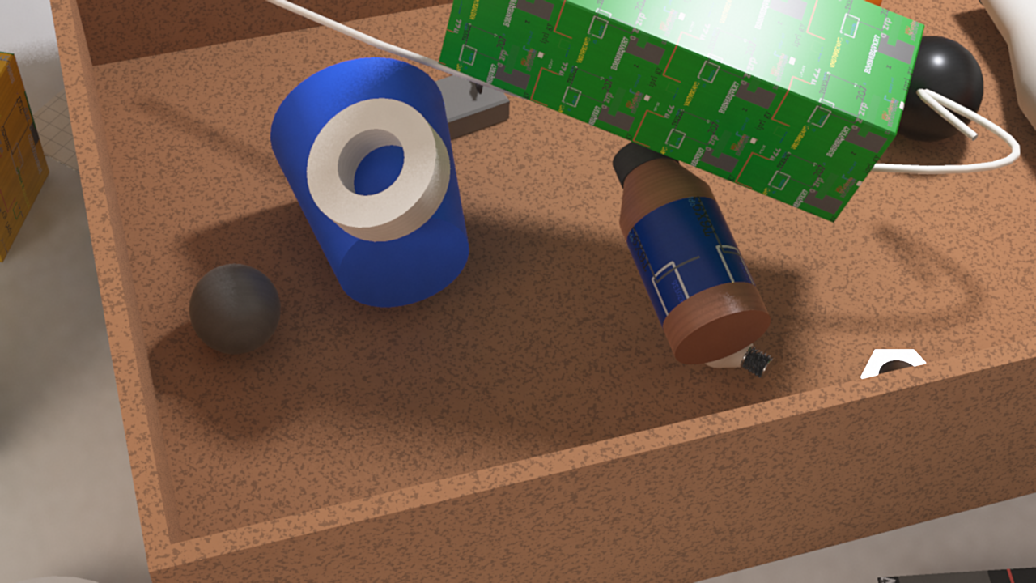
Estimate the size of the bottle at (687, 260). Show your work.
Physical span ≈ 11.0 cm
Edges: (634, 143), (730, 354)
Span in the image = √((730 − 634)² + (354 − 143)²) = 232 px
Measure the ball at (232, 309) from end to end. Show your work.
Physical span ≈ 4.2 cm
Edges: (189, 309), (280, 309)
Span in the image = 280 − 189 = 91 px
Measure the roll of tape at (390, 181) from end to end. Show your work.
Physical span ≈ 6.5 cm
Edges: (329, 121), (428, 219)
Span in the image = √((428 − 329)² + (219 − 121)²) = 139 px
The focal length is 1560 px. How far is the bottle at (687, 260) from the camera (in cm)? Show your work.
Distance = focal length × physical span ÷ span in the image = 1560 × 11.0 ÷ 232 = 74.0 cm
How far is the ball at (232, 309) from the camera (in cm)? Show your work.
Distance = focal length × physical span ÷ span in the image = 1560 × 4.2 ÷ 91 = 72.0 cm
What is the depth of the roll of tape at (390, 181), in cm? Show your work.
Distance = focal length × physical span ÷ span in the image = 1560 × 6.5 ÷ 139 = 72.9 cm
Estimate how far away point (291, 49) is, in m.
0.881
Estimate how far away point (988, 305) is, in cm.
78.1
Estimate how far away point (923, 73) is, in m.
0.810
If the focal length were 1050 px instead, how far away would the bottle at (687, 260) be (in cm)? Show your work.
Distance = focal length × physical span ÷ span in the image = 1050 × 11.0 ÷ 232 = 49.8 cm
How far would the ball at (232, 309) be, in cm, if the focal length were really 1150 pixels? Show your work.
Distance = focal length × physical span ÷ span in the image = 1150 × 4.2 ÷ 91 = 53.1 cm
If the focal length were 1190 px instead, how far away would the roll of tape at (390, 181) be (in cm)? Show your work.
Distance = focal length × physical span ÷ span in the image = 1190 × 6.5 ÷ 139 = 55.6 cm
